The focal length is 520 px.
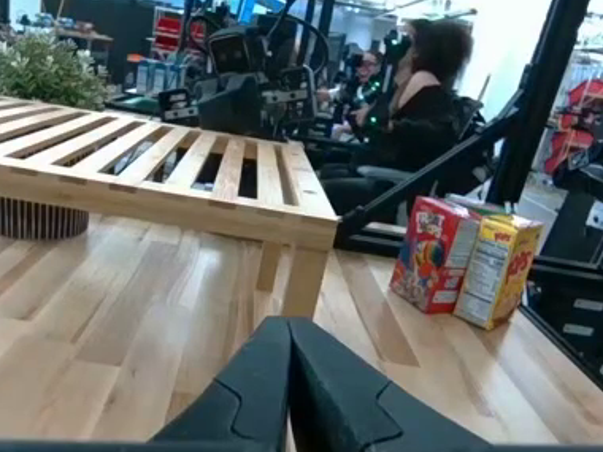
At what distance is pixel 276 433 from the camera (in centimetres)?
5.9

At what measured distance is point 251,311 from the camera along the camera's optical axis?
1.714 ft

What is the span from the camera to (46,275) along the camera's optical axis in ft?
1.653

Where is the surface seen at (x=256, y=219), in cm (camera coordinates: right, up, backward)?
(-2.5, 0.3, -28.0)

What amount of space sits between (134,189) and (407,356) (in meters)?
0.336

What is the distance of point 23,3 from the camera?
363.3 centimetres

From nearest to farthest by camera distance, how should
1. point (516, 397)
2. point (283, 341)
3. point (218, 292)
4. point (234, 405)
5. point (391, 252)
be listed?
point (234, 405), point (283, 341), point (516, 397), point (218, 292), point (391, 252)

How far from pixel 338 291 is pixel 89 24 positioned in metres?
3.751

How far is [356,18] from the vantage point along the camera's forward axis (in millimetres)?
3940

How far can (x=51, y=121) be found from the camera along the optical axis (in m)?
0.416

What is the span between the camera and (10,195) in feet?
0.893

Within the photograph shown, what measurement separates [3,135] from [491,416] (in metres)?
0.433

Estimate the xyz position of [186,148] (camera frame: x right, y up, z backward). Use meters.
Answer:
(-0.100, 0.067, -0.438)

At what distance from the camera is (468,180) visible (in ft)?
2.549

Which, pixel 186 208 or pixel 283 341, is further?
pixel 186 208

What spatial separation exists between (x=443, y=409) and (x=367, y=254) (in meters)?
0.367

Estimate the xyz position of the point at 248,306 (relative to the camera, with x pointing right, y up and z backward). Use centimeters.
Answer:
(-5.7, -8.5, -53.3)

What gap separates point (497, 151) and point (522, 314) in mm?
252

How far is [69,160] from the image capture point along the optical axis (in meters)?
0.312

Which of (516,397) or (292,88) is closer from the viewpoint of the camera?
(516,397)

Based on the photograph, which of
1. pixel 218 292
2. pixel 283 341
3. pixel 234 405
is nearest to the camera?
pixel 234 405

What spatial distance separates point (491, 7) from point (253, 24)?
400.7 cm
